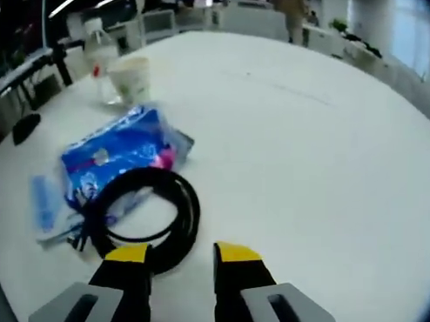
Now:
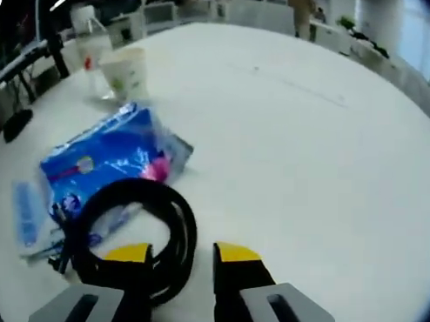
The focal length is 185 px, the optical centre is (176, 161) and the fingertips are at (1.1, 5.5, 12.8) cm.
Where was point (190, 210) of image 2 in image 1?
[195, 194]
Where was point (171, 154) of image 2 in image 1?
[175, 146]
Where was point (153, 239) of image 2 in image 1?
[162, 219]
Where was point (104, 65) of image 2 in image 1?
[112, 73]
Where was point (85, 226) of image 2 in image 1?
[101, 211]
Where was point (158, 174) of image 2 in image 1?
[166, 163]
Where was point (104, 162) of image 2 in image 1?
[118, 155]
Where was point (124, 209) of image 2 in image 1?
[136, 193]
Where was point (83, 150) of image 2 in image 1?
[99, 145]
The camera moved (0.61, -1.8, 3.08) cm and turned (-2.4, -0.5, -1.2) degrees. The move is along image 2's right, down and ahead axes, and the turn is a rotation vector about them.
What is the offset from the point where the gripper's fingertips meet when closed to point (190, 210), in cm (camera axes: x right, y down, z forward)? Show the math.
Match in image 1: (195, 194)
Lens distortion: too large to triangulate
Depth ~ 13.7 cm
Right of the camera ~ 1.1 cm
Down from the camera ~ 3.8 cm
Offset = (right, down, depth) - fingertips = (1.1, 3.8, 13.7) - (1.1, 5.5, 12.8) = (0.0, -1.7, 0.9) cm
Between the fingers? maybe
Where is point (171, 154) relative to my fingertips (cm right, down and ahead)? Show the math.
Match in image 1: (175, 146)
Lens distortion: small
Without the rotation = (175, 146) rotated by (2.4, 0.5, 1.2) degrees = (177, 138)
Shift in y = 138 - 154 = -16 px
Pixels from centre = 138 - 161 = -23 px
Depth = (focal length * move down - pixels from centre * move ahead) / shift = (185 * (-1.8) - (-23) * 3.08) / (-16) = (-333 - (-70.84)) / (-16) = -262.16 / (-16) = 16.4 cm
Right of the camera = (x - centre x) * depth / focal length = (171 - 176) * 16.4 / 185 = -0.4 cm
Down from the camera = (y - centre y) * depth / focal length = (154 - 161) * 16.4 / 185 = -0.6 cm
Offset = (right, down, depth) - fingertips = (-0.4, -0.6, 16.4) - (1.1, 5.5, 12.8) = (-1.5, -6.1, 3.6) cm
Between the fingers? no
